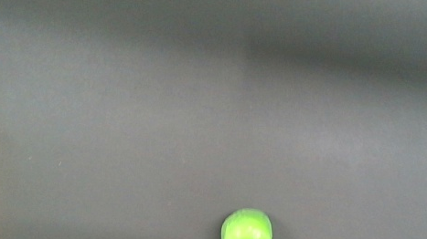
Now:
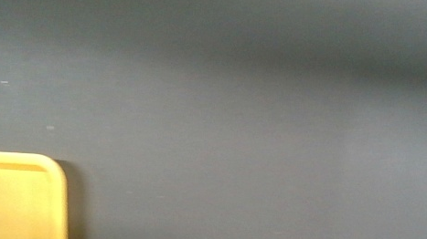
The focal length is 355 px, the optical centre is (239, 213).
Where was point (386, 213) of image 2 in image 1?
[273, 191]
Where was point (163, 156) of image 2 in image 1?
[62, 125]
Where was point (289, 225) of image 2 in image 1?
[180, 199]
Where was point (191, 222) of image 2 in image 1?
[87, 190]
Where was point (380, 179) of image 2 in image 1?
[268, 158]
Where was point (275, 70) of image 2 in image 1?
[170, 49]
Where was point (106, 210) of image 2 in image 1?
[6, 174]
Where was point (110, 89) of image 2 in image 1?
[13, 58]
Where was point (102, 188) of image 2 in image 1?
[3, 152]
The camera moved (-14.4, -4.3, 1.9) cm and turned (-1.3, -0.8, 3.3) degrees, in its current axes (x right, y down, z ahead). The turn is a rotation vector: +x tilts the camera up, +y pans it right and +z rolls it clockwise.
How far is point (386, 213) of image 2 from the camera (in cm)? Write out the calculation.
In image 1: (273, 191)
Lens distortion: small
Corrected for the turn = (273, 191) rotated by (1.3, 0.8, -3.3) degrees = (277, 181)
Parallax in x = 277 − 386 = -109 px
Pixels from centre = 277 − 239 = 38 px
Depth = (focal length × move right − pixels from centre × move ahead) ÷ parallax = (355 × (-14.4) − 38 × 1.9) ÷ (-109) = (-5112 − 72.2) ÷ (-109) = -5184.2 ÷ (-109) = 47.6 cm
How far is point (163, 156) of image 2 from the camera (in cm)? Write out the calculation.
In image 1: (62, 125)
Lens distortion: small
Corrected for the turn = (62, 125) rotated by (1.3, 0.8, -3.3) degrees = (62, 127)
Parallax in x = 62 − 163 = -101 px
Pixels from centre = 62 − 239 = -177 px
Depth = (focal length × move right − pixels from centre × move ahead) ÷ parallax = (355 × (-14.4) − (-177) × 1.9) ÷ (-101) = (-5112 − (-336.3)) ÷ (-101) = -4775.7 ÷ (-101) = 47.3 cm
